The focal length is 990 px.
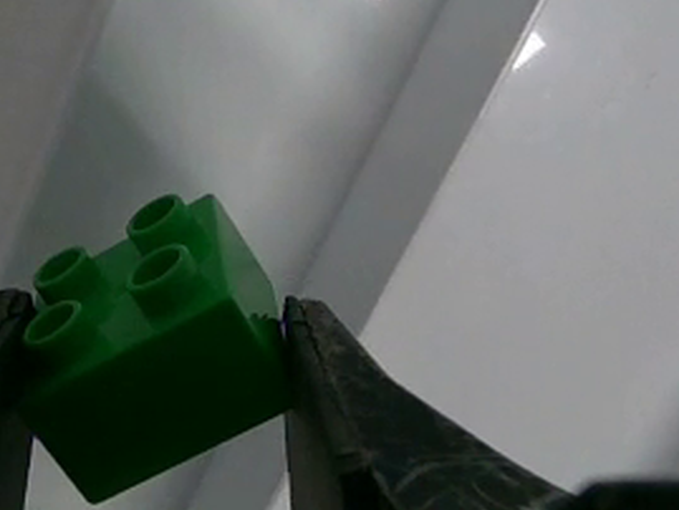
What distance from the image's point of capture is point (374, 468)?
0.279ft

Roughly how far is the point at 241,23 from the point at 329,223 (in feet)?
0.148

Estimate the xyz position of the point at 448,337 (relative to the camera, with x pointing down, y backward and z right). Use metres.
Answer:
(0.017, -0.220, 0.023)

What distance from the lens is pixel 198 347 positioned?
122 mm

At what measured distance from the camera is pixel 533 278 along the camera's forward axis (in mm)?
219

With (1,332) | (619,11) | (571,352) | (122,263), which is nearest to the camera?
(1,332)

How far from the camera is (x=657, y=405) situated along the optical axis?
237 millimetres

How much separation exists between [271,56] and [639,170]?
80 mm

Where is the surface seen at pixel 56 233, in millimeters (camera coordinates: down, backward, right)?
(-4, -196, -57)

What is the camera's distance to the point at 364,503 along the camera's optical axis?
7.6cm

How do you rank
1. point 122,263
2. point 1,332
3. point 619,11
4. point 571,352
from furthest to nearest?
point 571,352, point 619,11, point 122,263, point 1,332

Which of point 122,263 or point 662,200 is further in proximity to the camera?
point 662,200

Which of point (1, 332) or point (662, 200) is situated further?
point (662, 200)

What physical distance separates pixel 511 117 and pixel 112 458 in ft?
0.372

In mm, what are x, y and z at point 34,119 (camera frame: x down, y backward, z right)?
(-26, -186, -59)

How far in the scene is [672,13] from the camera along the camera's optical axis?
202 mm

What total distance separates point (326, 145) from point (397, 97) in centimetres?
1.7

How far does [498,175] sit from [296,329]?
9.2 centimetres

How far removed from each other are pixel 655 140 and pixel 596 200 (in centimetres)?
1.7

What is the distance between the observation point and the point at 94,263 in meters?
0.139

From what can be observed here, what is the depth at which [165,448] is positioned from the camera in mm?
127

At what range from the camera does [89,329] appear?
12.6 centimetres

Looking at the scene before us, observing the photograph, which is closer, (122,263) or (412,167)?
(122,263)
